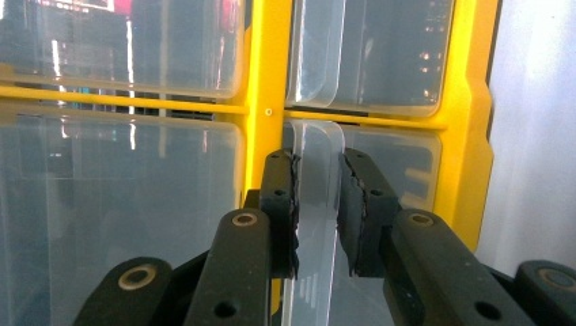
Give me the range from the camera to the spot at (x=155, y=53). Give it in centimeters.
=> 7.7 cm
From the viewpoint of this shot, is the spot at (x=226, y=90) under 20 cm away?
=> yes
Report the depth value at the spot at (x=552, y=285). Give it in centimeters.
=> 5.4 cm
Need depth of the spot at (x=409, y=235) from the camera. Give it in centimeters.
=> 6.4 cm
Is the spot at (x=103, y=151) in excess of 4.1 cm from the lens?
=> yes
